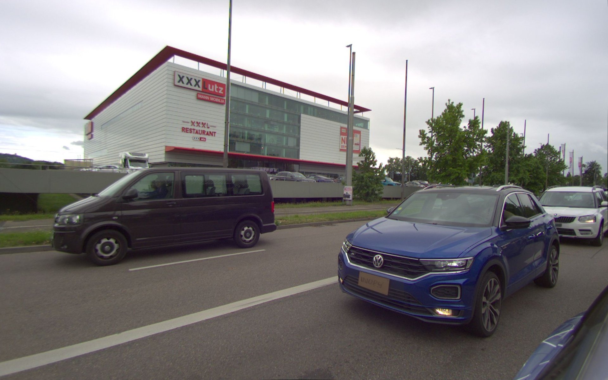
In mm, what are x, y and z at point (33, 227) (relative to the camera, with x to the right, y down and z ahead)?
(-7853, 1166, 9252)

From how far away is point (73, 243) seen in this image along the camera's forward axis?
18.9ft

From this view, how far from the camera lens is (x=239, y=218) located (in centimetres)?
764

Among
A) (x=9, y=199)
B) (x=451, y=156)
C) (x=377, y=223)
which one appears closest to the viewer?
(x=377, y=223)

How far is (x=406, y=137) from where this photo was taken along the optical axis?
84.3ft

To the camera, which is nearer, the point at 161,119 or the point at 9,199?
the point at 9,199

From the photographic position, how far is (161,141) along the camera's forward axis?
232 ft

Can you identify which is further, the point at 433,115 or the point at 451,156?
the point at 433,115

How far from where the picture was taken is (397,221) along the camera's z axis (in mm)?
4185

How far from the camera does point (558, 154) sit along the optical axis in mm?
59461

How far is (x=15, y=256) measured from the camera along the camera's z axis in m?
6.60

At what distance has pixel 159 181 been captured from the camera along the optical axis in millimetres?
7047

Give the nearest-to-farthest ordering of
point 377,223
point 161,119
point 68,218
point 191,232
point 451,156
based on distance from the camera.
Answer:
point 377,223
point 68,218
point 191,232
point 451,156
point 161,119

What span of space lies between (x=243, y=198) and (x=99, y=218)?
2987 millimetres

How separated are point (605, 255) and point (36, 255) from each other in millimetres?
12683

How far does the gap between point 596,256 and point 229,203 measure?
837cm

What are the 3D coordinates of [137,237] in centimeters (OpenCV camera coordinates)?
(-330, 101, 640)

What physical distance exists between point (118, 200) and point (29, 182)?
642 inches

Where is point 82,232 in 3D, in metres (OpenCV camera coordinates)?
(-4.04, 0.82, 5.84)

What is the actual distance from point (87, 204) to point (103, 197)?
0.30 metres

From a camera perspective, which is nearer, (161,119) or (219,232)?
(219,232)

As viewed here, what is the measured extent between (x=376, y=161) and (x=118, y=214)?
20.3 m

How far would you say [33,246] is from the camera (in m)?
7.21
